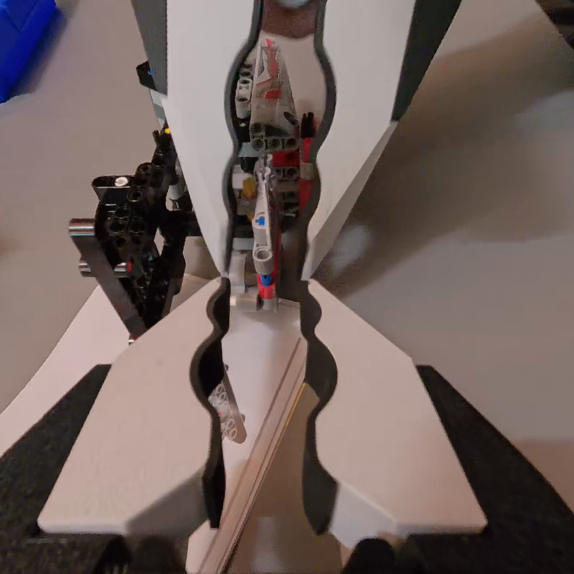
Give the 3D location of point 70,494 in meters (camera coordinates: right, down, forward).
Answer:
(-0.036, 0.034, 0.062)

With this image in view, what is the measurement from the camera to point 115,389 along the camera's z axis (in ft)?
0.28

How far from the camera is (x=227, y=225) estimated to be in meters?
0.15

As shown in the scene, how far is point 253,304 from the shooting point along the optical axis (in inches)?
6.90

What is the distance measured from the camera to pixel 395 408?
0.08 meters

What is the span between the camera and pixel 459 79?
0.28 meters

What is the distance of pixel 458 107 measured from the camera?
0.27m

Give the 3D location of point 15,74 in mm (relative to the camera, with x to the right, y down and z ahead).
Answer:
(-252, -192, 393)

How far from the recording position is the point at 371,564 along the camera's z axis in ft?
0.18

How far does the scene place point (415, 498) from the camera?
6.5cm

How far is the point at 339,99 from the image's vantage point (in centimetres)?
13.6
